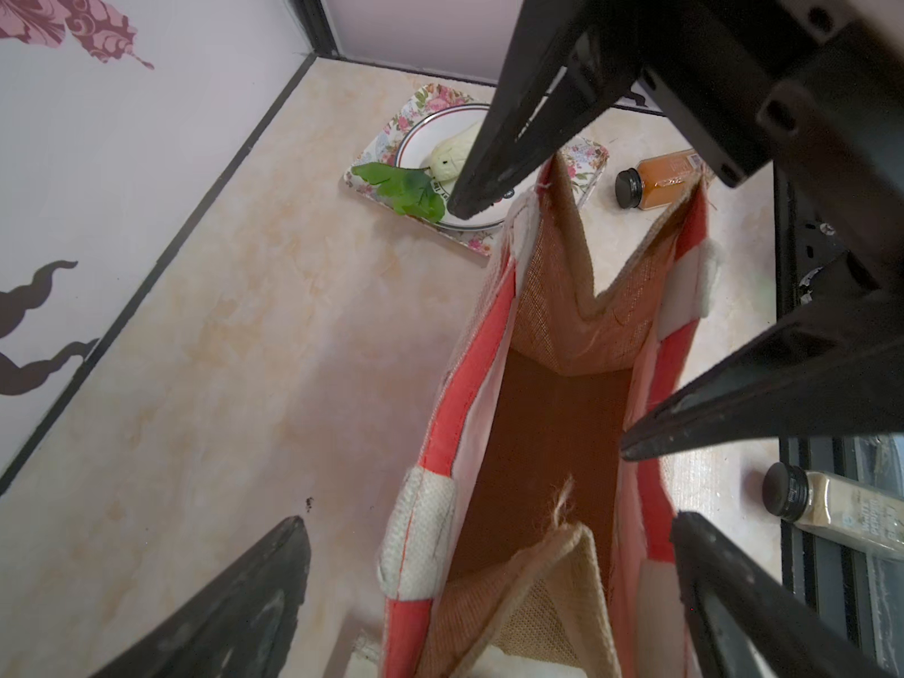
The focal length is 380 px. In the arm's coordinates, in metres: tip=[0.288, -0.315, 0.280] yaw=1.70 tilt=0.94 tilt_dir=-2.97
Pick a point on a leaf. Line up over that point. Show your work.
Leaf: pixel (419, 197)
Spot straight below the gripper: (505, 534)
Gap right in the image ≈ -0.090 m
Gap up in the image ≈ 0.325 m
Image right, in the arm's axes = (cos(yaw), sin(yaw)) = (cos(1.70), sin(1.70)) = (-0.129, 0.992)
Image up, in the arm's axes = (-sin(yaw), cos(yaw)) = (-0.992, -0.129)
Move = gap right × image right + gap up × image up = -0.090 × (-0.129, 0.992) + 0.325 × (-0.992, -0.129) = (-0.311, -0.131) m
New position = tip + move = (0.288, -0.315) + (-0.311, -0.131) = (-0.023, -0.446) m
Distance to move = √((-0.311)² + (-0.131)²) = 0.337 m
Already lined up (within 0.02 m)? 0.337 ≥ 0.02, so no
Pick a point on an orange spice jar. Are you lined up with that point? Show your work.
Orange spice jar: pixel (659, 178)
Spot straight below the gripper: (505, 534)
Gap right in the image ≈ 0.186 m
Gap up in the image ≈ 0.340 m
Image right, in the arm's axes = (cos(yaw), sin(yaw)) = (cos(1.70), sin(1.70)) = (-0.129, 0.992)
Image up, in the arm's axes = (-sin(yaw), cos(yaw)) = (-0.992, -0.129)
Move = gap right × image right + gap up × image up = 0.186 × (-0.129, 0.992) + 0.340 × (-0.992, -0.129) = (-0.361, 0.141) m
New position = tip + move = (0.288, -0.315) + (-0.361, 0.141) = (-0.073, -0.174) m
Distance to move = √((-0.361)² + 0.141²) = 0.388 m
Lined up (within 0.02 m)? 0.388 ≥ 0.02, so no
